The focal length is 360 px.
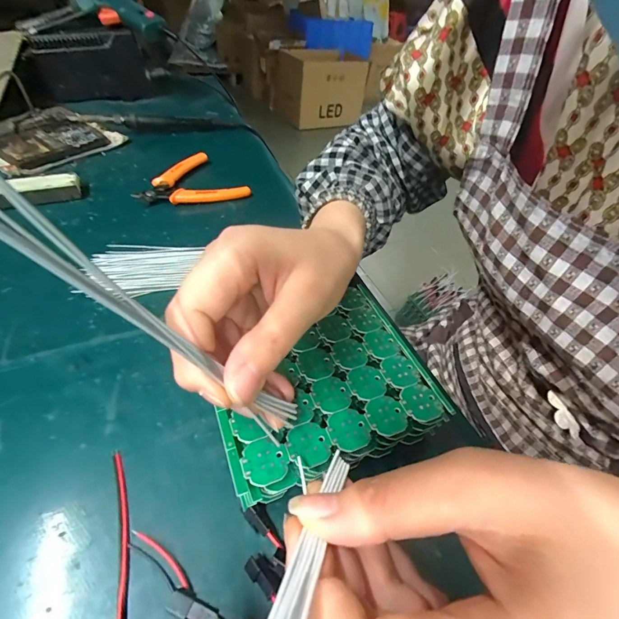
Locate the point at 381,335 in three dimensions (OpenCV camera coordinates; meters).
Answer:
(0.047, 0.017, 0.230)

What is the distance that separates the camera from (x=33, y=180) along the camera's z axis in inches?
14.37

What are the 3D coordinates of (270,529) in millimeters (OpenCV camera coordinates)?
(-19, 110, 178)

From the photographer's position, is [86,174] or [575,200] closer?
[575,200]

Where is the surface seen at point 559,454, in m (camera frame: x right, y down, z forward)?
(0.195, 0.113, 0.278)

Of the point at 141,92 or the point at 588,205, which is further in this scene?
the point at 141,92

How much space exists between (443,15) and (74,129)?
18.40 inches

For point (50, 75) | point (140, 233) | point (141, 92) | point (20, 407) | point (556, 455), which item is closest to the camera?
point (20, 407)

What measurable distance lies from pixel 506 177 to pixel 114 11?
62.7cm

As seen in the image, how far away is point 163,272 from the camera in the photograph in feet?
1.019

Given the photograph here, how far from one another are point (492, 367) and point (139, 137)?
0.516 m

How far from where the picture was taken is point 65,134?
1.516 feet

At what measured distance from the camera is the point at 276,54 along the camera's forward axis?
217.7 cm

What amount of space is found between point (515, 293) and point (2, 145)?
1.839 feet

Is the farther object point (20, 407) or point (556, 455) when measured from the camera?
point (556, 455)

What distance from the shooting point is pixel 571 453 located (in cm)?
26.6

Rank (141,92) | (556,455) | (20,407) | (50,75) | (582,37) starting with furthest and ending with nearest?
(141,92)
(50,75)
(556,455)
(20,407)
(582,37)

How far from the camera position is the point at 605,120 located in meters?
0.189

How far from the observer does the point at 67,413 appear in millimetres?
222

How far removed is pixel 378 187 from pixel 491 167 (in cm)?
8.0

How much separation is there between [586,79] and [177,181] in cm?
38.3

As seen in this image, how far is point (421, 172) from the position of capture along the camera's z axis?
0.303 metres

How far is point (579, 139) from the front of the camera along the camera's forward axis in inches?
7.75
